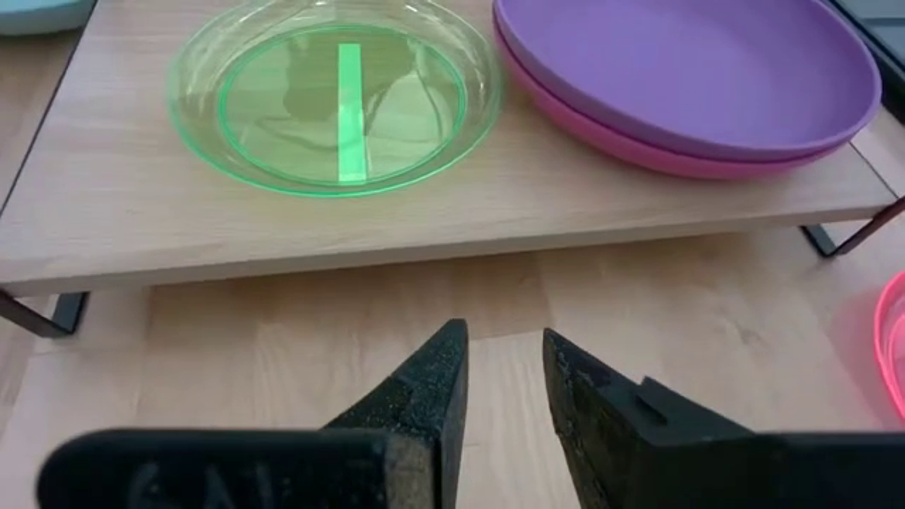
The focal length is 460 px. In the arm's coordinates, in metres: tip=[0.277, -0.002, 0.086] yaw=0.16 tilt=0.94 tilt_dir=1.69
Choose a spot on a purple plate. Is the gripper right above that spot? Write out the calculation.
Purple plate: pixel (733, 79)
Going straight down, the gripper lands at: (477, 400)
Offset right in the picture ≈ 0.143 m
Offset up in the picture ≈ 0.172 m
Picture right, in the arm's axes = (cos(yaw), sin(yaw)) = (cos(0.16), sin(0.16)) = (0.987, 0.159)
Picture up, in the arm's axes = (-sin(yaw), cos(yaw)) = (-0.159, 0.987)
Move = offset right × picture right + offset up × picture up = 0.143 × (0.987, 0.159) + 0.172 × (-0.159, 0.987) = (0.114, 0.193) m
Target = tip + move = (0.277, -0.002) + (0.114, 0.193) = (0.391, 0.191) m
Distance to move = √(0.114² + 0.193²) = 0.224 m
Lined up (within 0.02 m)? 0.224 ≥ 0.02, so no
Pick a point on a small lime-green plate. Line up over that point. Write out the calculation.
Small lime-green plate: pixel (334, 96)
Going straight down, the gripper lands at: (477, 400)
Offset right in the picture ≈ -0.068 m
Offset up in the picture ≈ 0.149 m
Picture right, in the arm's axes = (cos(yaw), sin(yaw)) = (cos(0.16), sin(0.16)) = (0.987, 0.159)
Picture up, in the arm's axes = (-sin(yaw), cos(yaw)) = (-0.159, 0.987)
Move = offset right × picture right + offset up × picture up = -0.068 × (0.987, 0.159) + 0.149 × (-0.159, 0.987) = (-0.091, 0.136) m
Target = tip + move = (0.277, -0.002) + (-0.091, 0.136) = (0.186, 0.134) m
Distance to move = √((-0.091)² + 0.136²) = 0.164 m
Lined up before moving (within 0.02 m)? 0.164 ≥ 0.02, so no
